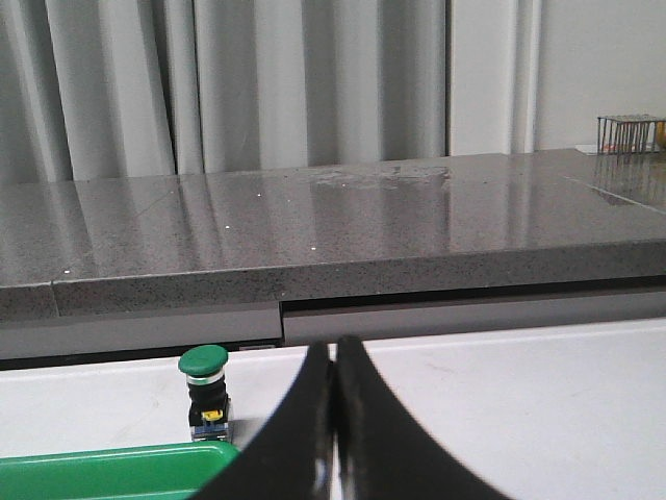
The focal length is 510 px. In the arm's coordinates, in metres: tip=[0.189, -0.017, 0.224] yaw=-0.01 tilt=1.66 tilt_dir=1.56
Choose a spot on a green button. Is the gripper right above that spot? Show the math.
Green button: pixel (204, 359)
Going straight down, the gripper lands: below the image
Offset right in the image ≈ -0.113 m
Offset up in the image ≈ 0.256 m
Image right, in the arm's axes = (cos(yaw), sin(yaw)) = (cos(-0.01), sin(-0.01)) = (1.000, -0.010)
Image up, in the arm's axes = (-sin(yaw), cos(yaw)) = (0.010, 1.000)
Move = offset right · image right + offset up · image up = -0.113 · (1.000, -0.010) + 0.256 · (0.010, 1.000) = (-0.110, 0.257) m
Goal = tip + move = (0.189, -0.017) + (-0.110, 0.257) = (0.079, 0.240) m
Distance to move = √((-0.110)² + 0.257²) = 0.280 m
Lined up (within 0.02 m)? 0.280 ≥ 0.02, so no
